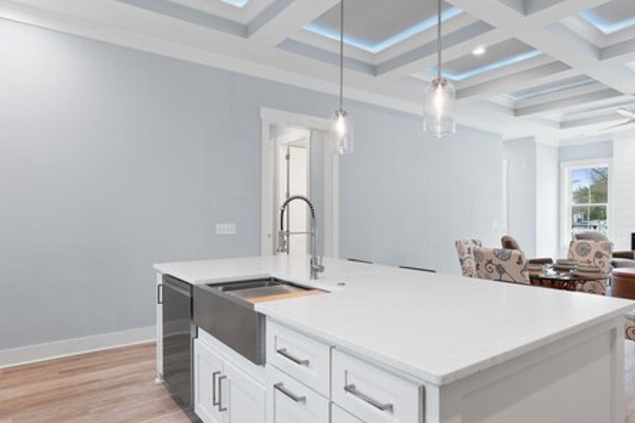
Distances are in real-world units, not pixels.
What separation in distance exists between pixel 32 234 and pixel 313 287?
2.60 meters

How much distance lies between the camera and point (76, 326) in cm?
376

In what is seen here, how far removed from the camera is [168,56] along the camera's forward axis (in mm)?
4176

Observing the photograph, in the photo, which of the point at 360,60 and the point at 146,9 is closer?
the point at 146,9

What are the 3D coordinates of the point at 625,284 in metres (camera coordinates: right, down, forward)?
(3.61, 0.86, 4.71)

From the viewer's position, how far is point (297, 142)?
19.8 ft

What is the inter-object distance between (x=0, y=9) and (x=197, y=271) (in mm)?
2596

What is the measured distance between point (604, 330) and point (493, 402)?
2.33ft

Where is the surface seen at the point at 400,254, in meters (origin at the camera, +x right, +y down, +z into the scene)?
(1.17, 0.61, 5.91)

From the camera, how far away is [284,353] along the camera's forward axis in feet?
5.18

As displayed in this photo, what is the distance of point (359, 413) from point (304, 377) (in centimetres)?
29

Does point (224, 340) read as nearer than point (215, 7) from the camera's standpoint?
Yes

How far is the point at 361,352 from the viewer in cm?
117

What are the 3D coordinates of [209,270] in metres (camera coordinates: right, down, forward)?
(-0.66, 0.37, 2.74)

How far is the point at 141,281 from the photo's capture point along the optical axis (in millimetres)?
4019

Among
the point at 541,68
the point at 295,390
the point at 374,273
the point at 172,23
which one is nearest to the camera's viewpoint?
the point at 295,390

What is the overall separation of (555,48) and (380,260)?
314cm

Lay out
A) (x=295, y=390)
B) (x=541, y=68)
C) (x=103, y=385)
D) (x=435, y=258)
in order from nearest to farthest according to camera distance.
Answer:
1. (x=295, y=390)
2. (x=103, y=385)
3. (x=541, y=68)
4. (x=435, y=258)

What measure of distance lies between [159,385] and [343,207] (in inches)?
116

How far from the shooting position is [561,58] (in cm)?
415

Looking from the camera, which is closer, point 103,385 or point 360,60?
point 103,385

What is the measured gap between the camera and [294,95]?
497 centimetres

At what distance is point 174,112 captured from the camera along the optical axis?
4211 mm
